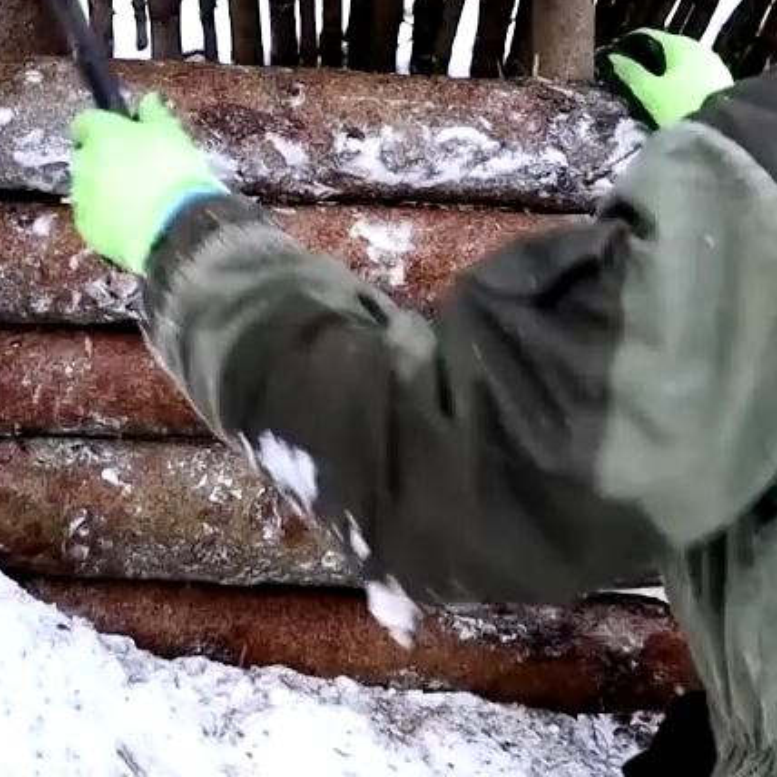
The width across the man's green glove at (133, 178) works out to 0.11 metres.
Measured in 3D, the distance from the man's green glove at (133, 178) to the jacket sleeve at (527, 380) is 0.35 metres.
